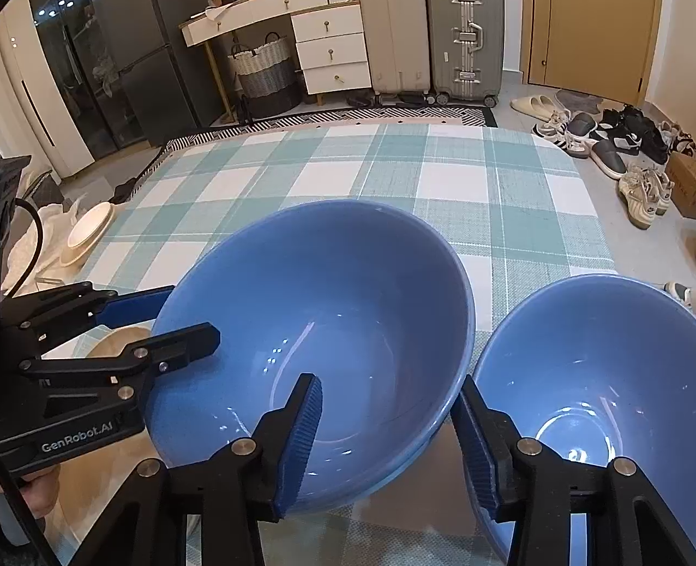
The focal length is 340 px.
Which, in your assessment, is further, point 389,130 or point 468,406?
point 389,130

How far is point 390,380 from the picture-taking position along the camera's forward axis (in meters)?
0.19

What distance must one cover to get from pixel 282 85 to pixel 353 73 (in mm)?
468

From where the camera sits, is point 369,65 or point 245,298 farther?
point 369,65

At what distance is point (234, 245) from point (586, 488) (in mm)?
216

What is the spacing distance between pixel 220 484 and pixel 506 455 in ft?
0.23

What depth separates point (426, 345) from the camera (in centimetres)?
17.4

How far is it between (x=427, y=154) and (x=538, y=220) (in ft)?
0.60

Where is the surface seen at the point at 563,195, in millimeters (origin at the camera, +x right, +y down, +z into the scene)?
(259, -112, 338)

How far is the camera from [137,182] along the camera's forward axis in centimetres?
183.6

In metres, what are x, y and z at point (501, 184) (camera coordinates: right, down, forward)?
(0.184, -0.123, 0.366)

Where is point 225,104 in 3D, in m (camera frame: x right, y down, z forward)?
(-0.902, -1.269, 2.037)

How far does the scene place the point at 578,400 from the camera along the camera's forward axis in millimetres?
176

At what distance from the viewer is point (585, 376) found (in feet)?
0.58

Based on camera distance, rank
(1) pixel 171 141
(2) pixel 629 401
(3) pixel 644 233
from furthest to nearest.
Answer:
(1) pixel 171 141 > (3) pixel 644 233 > (2) pixel 629 401

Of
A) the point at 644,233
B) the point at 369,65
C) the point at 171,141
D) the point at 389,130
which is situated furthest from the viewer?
the point at 171,141

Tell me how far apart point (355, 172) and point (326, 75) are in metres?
1.64

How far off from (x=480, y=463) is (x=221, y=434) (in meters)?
0.15

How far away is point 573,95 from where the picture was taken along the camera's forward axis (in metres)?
1.66

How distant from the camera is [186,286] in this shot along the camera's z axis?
0.635 ft

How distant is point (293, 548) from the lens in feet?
0.58

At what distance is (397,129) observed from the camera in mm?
491

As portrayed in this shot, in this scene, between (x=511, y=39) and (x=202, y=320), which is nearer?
(x=202, y=320)
